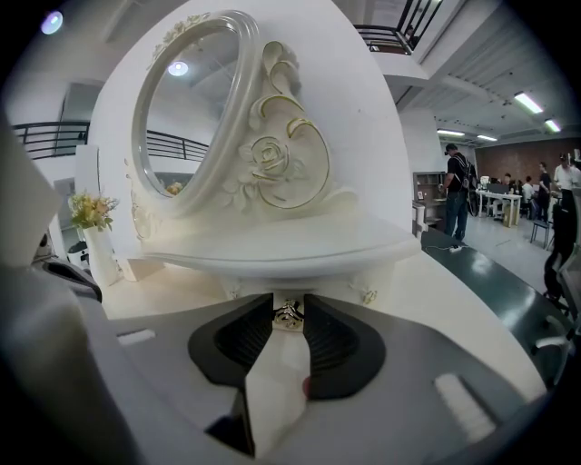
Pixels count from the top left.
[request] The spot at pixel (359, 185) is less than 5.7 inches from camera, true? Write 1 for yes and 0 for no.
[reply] 0
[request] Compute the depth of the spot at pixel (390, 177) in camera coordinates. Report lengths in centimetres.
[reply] 19.2
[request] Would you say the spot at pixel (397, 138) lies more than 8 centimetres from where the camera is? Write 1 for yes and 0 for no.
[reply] 1
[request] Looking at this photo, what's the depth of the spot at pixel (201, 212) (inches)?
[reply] 10.1
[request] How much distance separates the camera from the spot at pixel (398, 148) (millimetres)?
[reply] 178
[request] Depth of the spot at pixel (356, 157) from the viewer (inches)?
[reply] 7.5
